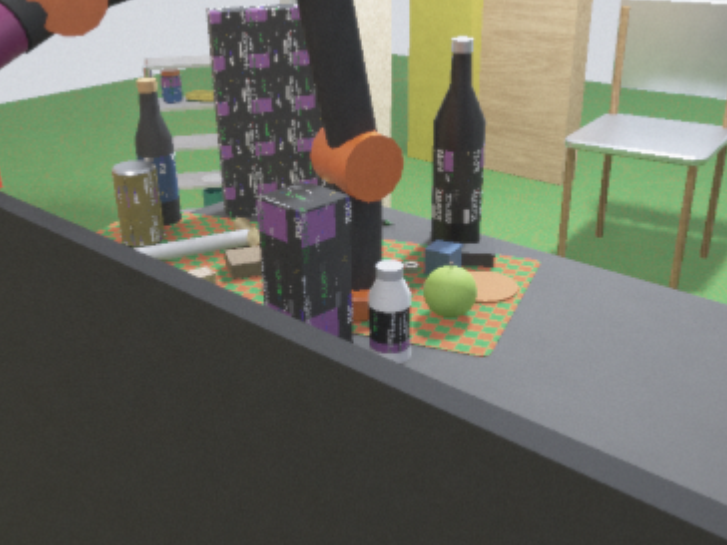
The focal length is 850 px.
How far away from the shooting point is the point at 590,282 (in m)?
1.18

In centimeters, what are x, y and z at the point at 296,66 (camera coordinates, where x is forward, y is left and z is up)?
(136.1, 10.6, 32.5)

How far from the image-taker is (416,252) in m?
1.28

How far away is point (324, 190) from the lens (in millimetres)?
913

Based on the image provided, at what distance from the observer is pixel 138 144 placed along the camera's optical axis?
4.432 feet

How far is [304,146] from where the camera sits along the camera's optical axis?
1.42 meters

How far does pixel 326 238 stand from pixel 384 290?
10.0 centimetres

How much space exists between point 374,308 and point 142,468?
368 mm

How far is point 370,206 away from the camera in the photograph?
1037mm

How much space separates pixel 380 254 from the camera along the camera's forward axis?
107.6 cm

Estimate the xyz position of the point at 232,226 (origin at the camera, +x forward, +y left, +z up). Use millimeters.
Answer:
(1355, 208, 73)

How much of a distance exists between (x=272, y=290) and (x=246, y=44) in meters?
0.55

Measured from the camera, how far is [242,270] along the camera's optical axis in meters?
1.20
